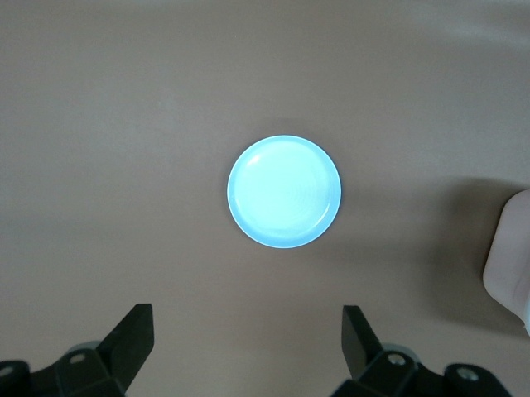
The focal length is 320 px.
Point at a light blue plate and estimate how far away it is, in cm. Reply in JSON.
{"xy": [284, 181], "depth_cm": 53.6}
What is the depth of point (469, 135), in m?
0.524
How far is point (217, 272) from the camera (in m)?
0.564
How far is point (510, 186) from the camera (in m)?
0.532
